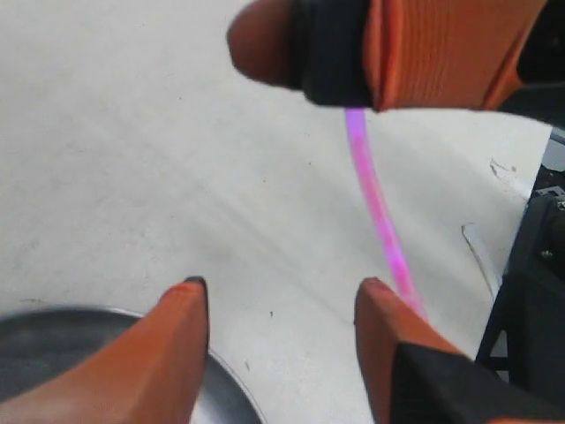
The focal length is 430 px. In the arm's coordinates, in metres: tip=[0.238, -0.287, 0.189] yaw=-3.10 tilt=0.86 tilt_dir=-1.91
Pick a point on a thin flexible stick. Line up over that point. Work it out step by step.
Thin flexible stick: pixel (359, 147)
Where the gripper would land: (169, 354)
Offset right in the picture ≈ 0.153 m
Offset up in the picture ≈ 0.182 m
Picture right, in the arm's axes = (cos(yaw), sin(yaw)) = (cos(-3.10), sin(-3.10)) = (-0.999, -0.042)
Picture up, in the arm's axes = (-sin(yaw), cos(yaw)) = (0.042, -0.999)
Move = offset right * picture right + offset up * picture up = 0.153 * (-0.999, -0.042) + 0.182 * (0.042, -0.999) = (-0.145, -0.188) m
Goal = tip + move = (0.238, -0.287) + (-0.145, -0.188) = (0.093, -0.475) m
Distance to move = sqrt((-0.145)^2 + (-0.188)^2) = 0.237 m
Lined up to begin with (within 0.02 m)? 0.237 >= 0.02, so no
